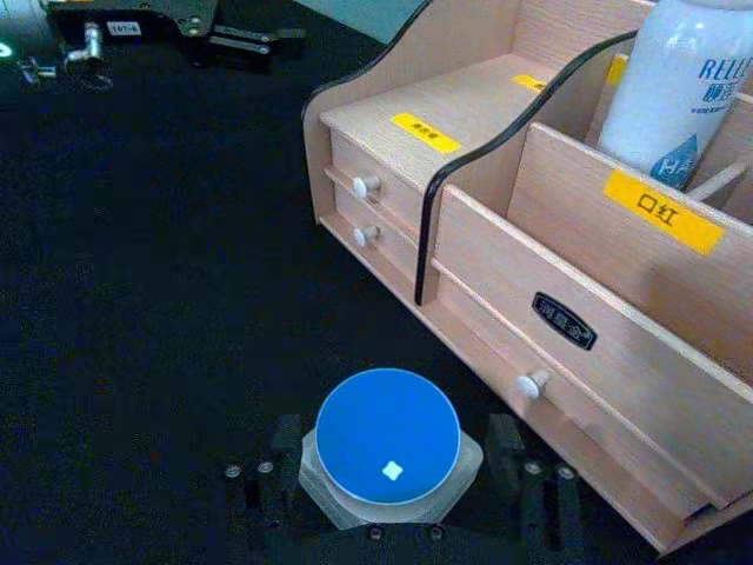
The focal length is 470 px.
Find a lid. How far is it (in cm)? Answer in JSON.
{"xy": [388, 426], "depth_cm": 17.1}
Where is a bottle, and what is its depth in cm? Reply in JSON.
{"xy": [691, 59], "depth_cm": 17.3}
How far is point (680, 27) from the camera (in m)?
0.173
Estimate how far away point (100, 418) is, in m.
0.235
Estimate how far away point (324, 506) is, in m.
0.189
